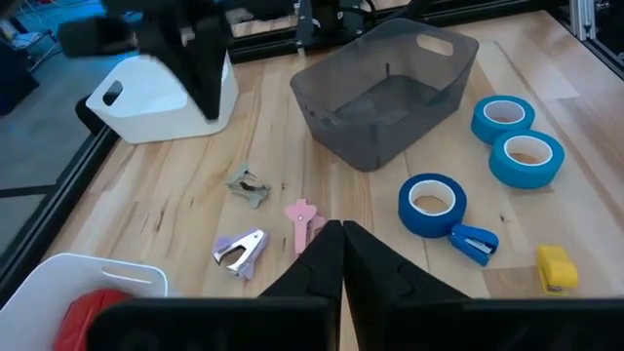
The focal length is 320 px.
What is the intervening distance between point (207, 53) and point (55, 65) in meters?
4.10

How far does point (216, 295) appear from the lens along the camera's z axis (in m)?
0.30

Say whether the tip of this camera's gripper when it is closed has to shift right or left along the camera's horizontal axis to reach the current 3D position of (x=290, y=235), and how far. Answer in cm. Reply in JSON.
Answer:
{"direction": "left", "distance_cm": 3.6}

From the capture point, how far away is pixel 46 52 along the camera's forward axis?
132.27 inches

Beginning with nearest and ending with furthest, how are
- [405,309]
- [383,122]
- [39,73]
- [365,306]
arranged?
[405,309], [365,306], [383,122], [39,73]

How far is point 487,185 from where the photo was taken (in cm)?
32.6

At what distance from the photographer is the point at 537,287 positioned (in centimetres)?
25.5

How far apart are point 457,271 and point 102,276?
314 millimetres

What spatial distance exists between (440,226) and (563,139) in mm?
190

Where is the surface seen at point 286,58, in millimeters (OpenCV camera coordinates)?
(-52, -223, 586)

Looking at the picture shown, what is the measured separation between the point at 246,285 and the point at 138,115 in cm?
30.3

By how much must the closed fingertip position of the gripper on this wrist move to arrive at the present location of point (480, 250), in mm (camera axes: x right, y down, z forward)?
(133, 42, 161)

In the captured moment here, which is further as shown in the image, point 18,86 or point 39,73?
point 39,73

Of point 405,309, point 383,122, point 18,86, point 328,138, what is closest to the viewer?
point 405,309

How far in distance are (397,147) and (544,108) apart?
191 mm

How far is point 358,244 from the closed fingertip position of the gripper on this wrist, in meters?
0.03

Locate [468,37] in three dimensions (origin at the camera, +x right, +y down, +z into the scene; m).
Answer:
(0.179, -0.164, 0.364)

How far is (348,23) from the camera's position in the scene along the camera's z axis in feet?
1.84

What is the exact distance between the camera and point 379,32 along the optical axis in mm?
424

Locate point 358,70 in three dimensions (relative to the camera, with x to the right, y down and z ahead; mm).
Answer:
(62, -151, 440)

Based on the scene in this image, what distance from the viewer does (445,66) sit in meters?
0.41

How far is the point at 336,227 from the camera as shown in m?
0.10

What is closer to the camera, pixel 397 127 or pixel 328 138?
pixel 397 127

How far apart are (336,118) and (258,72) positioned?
31.0 centimetres

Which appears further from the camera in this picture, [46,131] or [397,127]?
[46,131]

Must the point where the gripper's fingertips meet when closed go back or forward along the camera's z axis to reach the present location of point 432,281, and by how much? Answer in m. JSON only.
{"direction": "back", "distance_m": 0.045}

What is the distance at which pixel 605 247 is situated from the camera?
26.4cm
